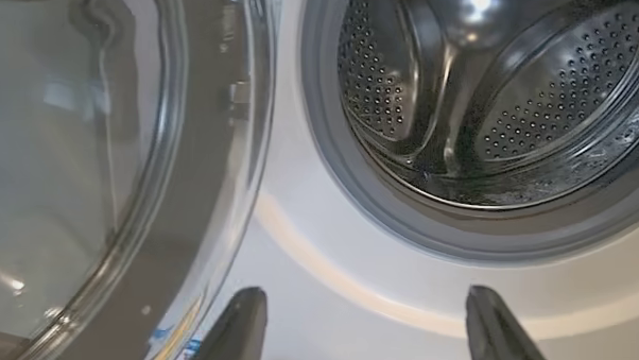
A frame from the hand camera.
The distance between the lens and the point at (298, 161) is 0.45 metres.
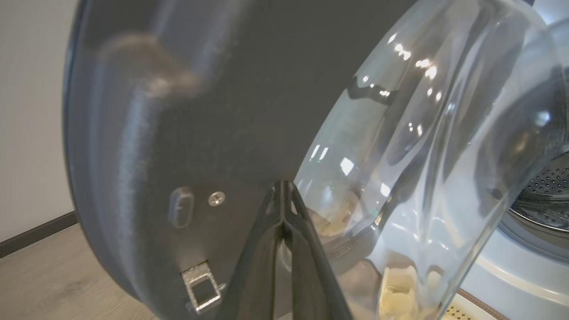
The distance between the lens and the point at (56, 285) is 0.50 metres.
